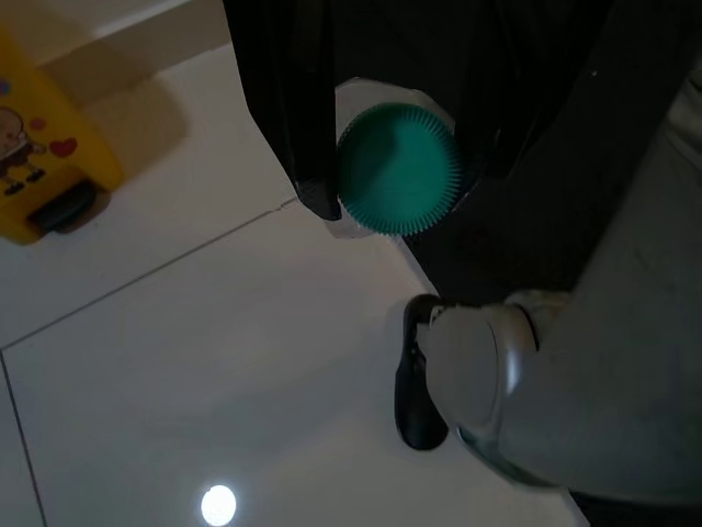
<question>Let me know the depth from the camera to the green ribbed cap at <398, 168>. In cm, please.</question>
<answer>Around 9 cm</answer>
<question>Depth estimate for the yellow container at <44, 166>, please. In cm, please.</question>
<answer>Around 54 cm</answer>
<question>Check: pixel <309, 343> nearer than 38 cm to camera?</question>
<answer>No</answer>
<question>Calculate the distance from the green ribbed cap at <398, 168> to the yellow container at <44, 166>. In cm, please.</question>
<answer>Around 60 cm</answer>
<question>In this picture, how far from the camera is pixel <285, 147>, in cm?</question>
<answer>Around 8 cm</answer>
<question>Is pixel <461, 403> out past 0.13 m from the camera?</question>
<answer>Yes</answer>
